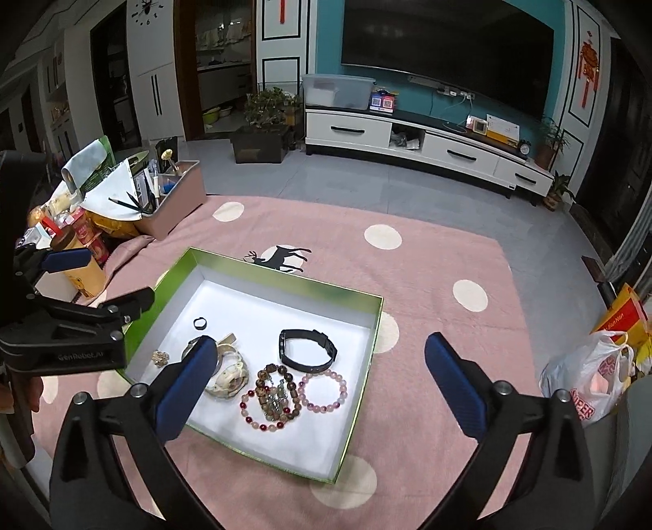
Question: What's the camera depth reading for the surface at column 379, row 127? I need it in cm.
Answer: 149

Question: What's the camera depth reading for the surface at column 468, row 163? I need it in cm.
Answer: 148

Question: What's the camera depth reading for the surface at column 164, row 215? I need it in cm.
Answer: 43

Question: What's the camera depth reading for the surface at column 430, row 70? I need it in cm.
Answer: 127

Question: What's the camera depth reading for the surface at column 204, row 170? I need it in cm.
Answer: 163

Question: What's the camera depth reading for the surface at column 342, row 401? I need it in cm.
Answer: 26

